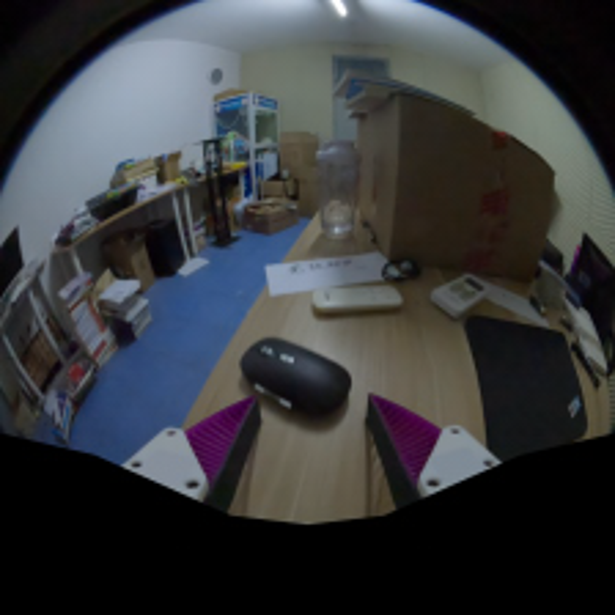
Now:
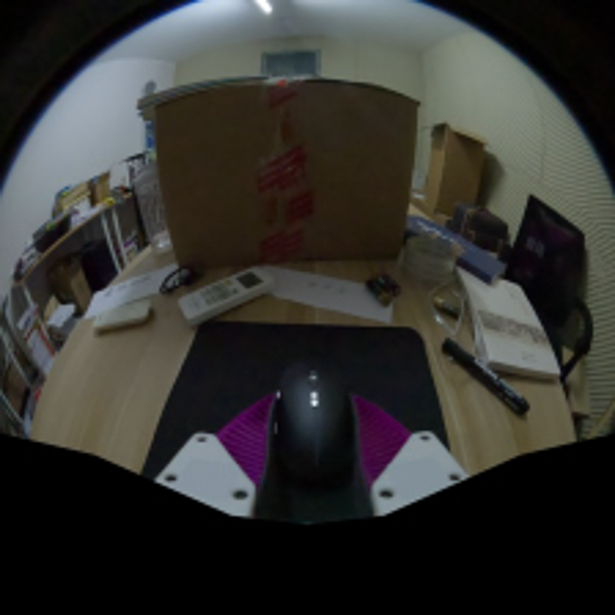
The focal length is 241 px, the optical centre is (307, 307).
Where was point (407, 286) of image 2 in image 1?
[545, 305]
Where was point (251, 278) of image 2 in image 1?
[473, 283]
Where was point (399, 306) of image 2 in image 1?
[548, 318]
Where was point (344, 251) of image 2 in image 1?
[509, 272]
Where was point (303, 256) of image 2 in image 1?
[487, 271]
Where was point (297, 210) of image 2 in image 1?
[497, 234]
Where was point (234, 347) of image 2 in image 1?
[498, 337]
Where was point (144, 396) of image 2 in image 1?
[453, 383]
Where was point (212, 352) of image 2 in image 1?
[487, 341]
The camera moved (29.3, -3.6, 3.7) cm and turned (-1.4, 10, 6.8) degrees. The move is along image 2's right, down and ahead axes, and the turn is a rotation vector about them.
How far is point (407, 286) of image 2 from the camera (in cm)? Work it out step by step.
In image 1: (545, 305)
Lens distortion: too large to triangulate
Estimated depth ~ 36.0 cm
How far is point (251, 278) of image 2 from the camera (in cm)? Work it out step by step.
In image 1: (473, 283)
Lens distortion: too large to triangulate
Estimated depth ~ 33.7 cm
